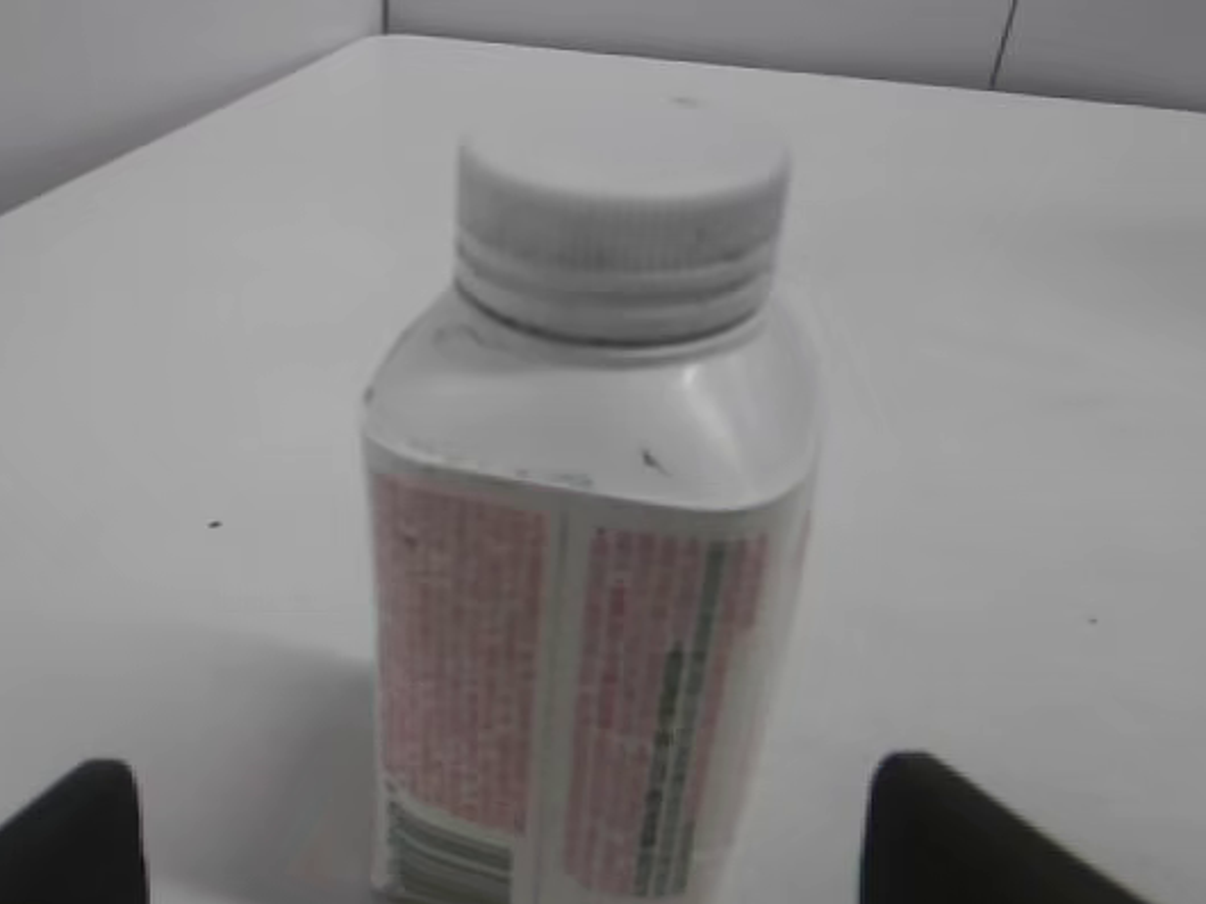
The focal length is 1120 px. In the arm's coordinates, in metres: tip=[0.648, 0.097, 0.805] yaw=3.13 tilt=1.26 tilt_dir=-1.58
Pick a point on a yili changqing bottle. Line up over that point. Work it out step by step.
Yili changqing bottle: at (590, 661)
Spot straight below the gripper: below the image
Gap right in the image ≈ 0.013 m
Gap up in the image ≈ 0.035 m
Image right, in the arm's axes = (cos(yaw), sin(yaw)) = (cos(3.13), sin(3.13)) = (-1.000, 0.012)
Image up, in the arm's axes = (-sin(yaw), cos(yaw)) = (-0.012, -1.000)
Move = gap right × image right + gap up × image up = 0.013 × (-1.000, 0.012) + 0.035 × (-0.012, -1.000) = (-0.013, -0.035) m
Goal = tip + move = (0.648, 0.097) + (-0.013, -0.035) = (0.635, 0.062) m
Distance to move = √((-0.013)² + (-0.035)²) = 0.037 m
Lined up to begin with (within 0.02 m)? 0.037 ≥ 0.02, so no
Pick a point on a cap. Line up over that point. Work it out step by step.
Cap: at (624, 212)
Spot straight below the gripper: below the image
Gap right in the image ≈ 0.013 m
Gap up in the image ≈ 0.056 m
Image right, in the arm's axes = (cos(yaw), sin(yaw)) = (cos(3.13), sin(3.13)) = (-1.000, 0.012)
Image up, in the arm's axes = (-sin(yaw), cos(yaw)) = (-0.012, -1.000)
Move = gap right × image right + gap up × image up = 0.013 × (-1.000, 0.012) + 0.056 × (-0.012, -1.000) = (-0.014, -0.056) m
Goal = tip + move = (0.648, 0.097) + (-0.014, -0.056) = (0.634, 0.041) m
Distance to move = √((-0.014)² + (-0.056)²) = 0.058 m
Lined up to begin with (within 0.02 m)? 0.058 ≥ 0.02, so no
